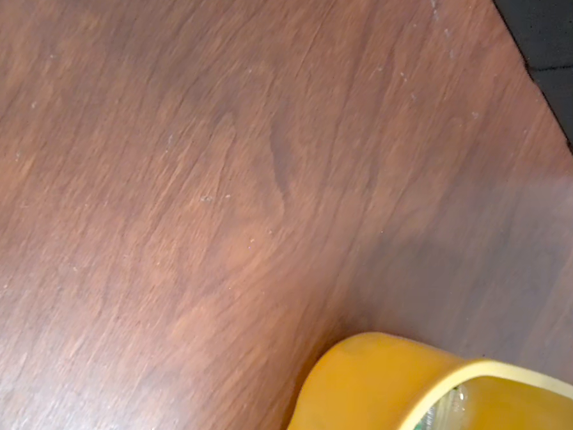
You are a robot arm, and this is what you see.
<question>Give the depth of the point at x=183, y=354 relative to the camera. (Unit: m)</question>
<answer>0.176</answer>
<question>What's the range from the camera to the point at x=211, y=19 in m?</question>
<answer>0.161</answer>
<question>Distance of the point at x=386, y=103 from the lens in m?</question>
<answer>0.218</answer>
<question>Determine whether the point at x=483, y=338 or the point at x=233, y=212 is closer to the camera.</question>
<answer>point at x=233, y=212</answer>
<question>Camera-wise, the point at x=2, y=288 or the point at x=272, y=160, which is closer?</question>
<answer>point at x=2, y=288</answer>
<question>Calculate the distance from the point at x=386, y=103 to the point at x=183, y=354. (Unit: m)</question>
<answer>0.144</answer>
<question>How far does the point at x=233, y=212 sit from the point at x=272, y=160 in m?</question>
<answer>0.027</answer>
